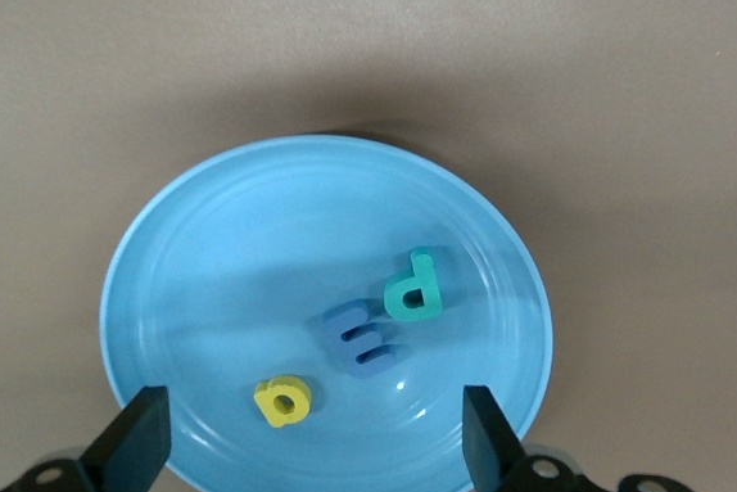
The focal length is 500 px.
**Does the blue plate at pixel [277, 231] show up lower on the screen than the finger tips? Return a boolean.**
False.

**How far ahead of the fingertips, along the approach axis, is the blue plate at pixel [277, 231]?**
2.4 in from the fingertips.

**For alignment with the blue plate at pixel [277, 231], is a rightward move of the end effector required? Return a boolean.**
false

